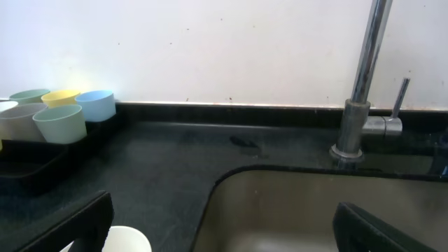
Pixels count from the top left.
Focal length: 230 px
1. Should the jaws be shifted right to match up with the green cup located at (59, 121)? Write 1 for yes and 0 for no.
0
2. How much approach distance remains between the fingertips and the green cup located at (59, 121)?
0.274 m
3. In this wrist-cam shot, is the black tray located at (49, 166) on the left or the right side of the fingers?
left
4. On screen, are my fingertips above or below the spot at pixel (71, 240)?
above
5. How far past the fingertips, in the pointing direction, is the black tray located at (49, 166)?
0.204 m
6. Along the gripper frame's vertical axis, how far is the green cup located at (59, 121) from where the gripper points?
0.098 m down
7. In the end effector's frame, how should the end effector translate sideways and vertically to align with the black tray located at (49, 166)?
0.270 m to the left and 0.141 m down
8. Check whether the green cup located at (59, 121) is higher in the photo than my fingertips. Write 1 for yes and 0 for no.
1
